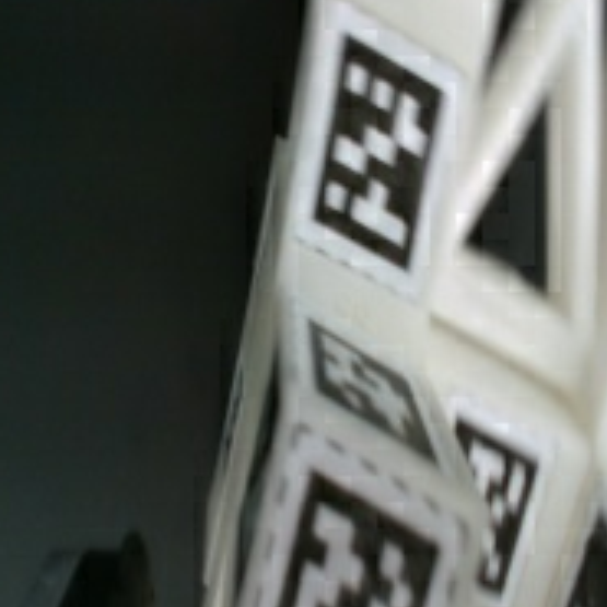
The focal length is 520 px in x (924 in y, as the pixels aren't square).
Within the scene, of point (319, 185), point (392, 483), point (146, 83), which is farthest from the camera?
point (146, 83)

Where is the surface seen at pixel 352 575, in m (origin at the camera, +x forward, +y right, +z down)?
(0.074, 0.007, 0.022)

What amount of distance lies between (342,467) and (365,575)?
0.40 inches

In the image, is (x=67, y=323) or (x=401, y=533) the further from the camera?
(x=67, y=323)

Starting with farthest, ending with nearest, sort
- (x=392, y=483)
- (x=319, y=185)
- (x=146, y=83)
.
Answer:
(x=146, y=83), (x=319, y=185), (x=392, y=483)

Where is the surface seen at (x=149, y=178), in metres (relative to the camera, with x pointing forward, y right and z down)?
(0.193, -0.056, -0.026)

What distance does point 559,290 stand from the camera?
0.115 m

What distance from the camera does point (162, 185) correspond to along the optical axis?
0.637 feet

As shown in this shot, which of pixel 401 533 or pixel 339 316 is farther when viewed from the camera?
pixel 339 316

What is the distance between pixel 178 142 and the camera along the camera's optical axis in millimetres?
192

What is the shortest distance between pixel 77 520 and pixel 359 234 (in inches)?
6.50

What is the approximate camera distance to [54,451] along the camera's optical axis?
210 millimetres

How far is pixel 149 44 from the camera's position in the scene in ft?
0.608

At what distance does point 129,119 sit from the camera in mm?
189

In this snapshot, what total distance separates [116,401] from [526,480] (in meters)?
0.155

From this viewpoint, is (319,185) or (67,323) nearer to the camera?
(319,185)

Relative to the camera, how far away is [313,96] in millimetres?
97

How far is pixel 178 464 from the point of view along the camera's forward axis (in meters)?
0.214

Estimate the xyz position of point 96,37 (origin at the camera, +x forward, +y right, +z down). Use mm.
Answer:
(184, -71, -52)

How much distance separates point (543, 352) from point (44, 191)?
169mm

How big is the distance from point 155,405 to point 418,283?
0.136 meters

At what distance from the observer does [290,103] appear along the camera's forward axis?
7.52 inches
